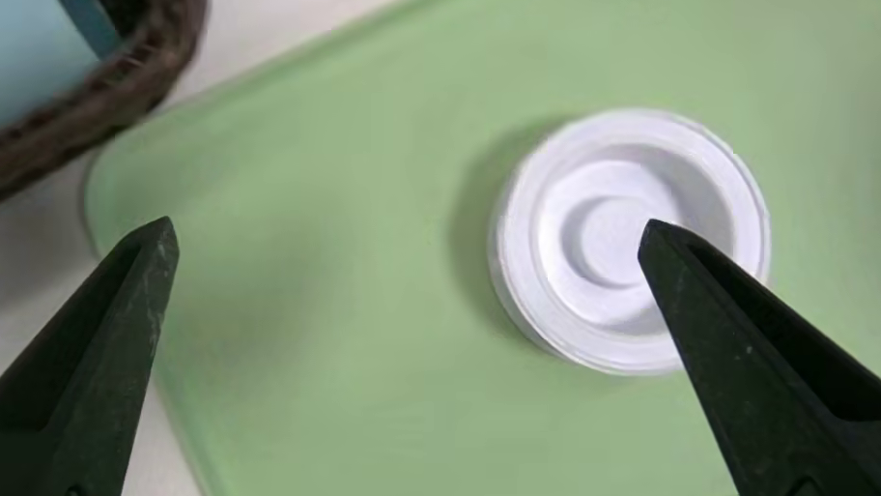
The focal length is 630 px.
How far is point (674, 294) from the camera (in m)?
0.107
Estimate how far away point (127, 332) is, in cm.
9.6
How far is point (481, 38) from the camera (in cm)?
28.7
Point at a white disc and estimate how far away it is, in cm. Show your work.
Pixel: (635, 165)
Opposite edges: (530, 337), (722, 142)
Span in the image = sqrt((722 - 530)^2 + (337 - 142)^2) = 274 px
True span ≈ 10.9 cm
Distance from the camera = focal length * true span / span in the image = 630 * 10.9 / 274 = 25.1 cm
